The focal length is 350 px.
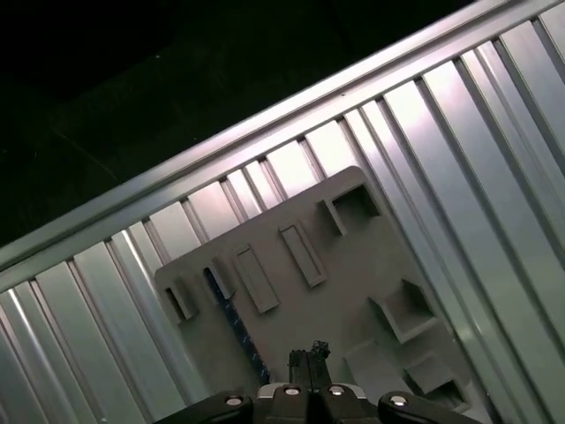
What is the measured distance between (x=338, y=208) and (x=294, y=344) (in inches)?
4.97

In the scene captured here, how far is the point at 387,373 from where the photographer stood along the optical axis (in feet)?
0.804

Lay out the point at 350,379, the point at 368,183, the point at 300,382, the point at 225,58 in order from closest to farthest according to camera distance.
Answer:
1. the point at 300,382
2. the point at 368,183
3. the point at 350,379
4. the point at 225,58

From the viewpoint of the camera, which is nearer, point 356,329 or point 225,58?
point 356,329

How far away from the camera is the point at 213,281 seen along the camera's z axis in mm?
286

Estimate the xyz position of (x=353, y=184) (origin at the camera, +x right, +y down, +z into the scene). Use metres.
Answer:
(0.056, -0.025, 0.273)

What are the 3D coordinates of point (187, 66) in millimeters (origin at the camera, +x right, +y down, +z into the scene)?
(-299, -480, 1112)

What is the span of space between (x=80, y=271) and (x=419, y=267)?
1.013ft

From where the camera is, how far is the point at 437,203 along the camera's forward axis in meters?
0.315

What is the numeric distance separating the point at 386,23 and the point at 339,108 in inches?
38.20

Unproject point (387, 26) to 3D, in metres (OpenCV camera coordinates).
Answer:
(0.333, -0.598, 1.092)

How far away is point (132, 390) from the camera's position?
0.314 m

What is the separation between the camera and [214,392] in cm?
30.5

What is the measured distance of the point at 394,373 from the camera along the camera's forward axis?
0.791 feet

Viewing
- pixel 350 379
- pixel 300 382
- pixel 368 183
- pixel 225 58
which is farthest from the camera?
pixel 225 58

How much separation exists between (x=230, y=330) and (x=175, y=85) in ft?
3.288

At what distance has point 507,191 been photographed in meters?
0.313

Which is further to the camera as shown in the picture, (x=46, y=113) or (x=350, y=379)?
(x=46, y=113)

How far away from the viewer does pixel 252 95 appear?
1104 millimetres

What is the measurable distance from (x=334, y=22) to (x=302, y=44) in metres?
0.122

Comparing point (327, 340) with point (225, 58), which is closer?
point (327, 340)

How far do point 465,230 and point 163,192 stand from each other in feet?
0.901

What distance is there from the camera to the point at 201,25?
1115 millimetres
